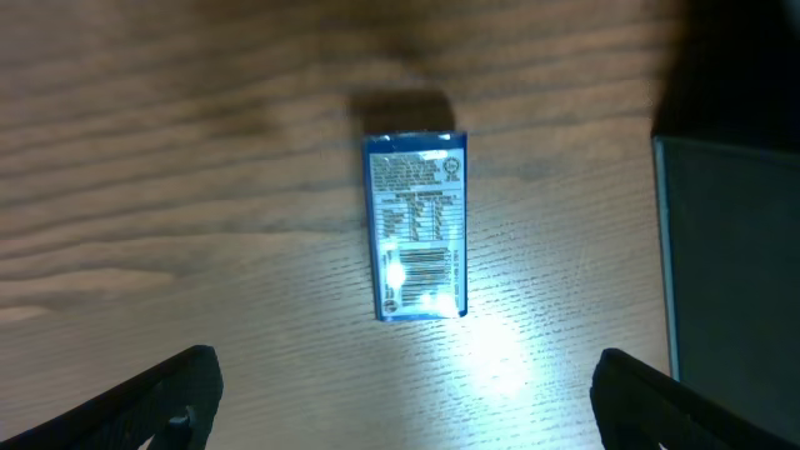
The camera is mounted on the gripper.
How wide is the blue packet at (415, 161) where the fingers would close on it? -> 3.7 cm
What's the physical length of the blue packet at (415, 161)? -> 7.5 cm
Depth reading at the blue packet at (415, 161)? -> 14.8 cm
